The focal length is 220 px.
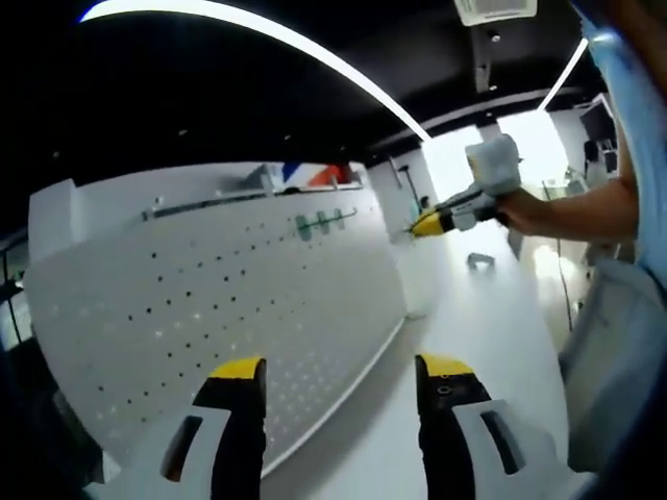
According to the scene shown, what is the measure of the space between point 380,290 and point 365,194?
23.9cm

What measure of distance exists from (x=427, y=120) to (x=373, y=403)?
204.63 inches

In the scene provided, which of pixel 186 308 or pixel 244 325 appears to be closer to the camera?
pixel 186 308

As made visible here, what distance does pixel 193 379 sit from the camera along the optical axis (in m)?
0.178

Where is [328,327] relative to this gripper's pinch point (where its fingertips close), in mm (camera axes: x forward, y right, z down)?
(235, -12, 72)

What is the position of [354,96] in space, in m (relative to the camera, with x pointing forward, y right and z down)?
(2.770, 0.271, -2.435)

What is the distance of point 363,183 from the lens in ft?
16.163

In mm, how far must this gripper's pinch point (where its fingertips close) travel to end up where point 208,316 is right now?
169

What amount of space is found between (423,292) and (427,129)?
5.385 metres

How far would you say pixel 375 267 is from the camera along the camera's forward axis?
0.514m

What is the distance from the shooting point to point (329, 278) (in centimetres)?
38.4

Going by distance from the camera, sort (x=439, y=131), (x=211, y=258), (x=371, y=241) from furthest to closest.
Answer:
(x=439, y=131) → (x=371, y=241) → (x=211, y=258)

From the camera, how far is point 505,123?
352.6 cm

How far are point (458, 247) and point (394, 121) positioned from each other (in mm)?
4012

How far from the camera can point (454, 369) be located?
84 mm

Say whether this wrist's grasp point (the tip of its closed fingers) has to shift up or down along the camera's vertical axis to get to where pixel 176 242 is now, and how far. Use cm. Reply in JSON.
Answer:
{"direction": "up", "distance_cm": 6.4}

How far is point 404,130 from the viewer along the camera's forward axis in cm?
429.1

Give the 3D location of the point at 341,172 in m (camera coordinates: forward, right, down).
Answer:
(4.755, 0.091, -1.855)

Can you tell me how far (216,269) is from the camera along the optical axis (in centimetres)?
23.2

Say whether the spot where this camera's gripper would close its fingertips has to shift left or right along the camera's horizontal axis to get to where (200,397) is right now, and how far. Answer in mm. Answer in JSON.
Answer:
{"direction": "left", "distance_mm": 53}

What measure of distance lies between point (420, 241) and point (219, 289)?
5.857ft

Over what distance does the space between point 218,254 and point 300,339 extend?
0.168m

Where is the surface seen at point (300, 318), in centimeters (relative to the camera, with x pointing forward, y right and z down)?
(31.7, -5.4, 9.4)

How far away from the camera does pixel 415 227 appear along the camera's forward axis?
1.008 ft

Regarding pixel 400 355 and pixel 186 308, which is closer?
pixel 186 308

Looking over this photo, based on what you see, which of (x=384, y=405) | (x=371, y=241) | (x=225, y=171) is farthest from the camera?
(x=225, y=171)

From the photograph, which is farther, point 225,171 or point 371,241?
point 225,171
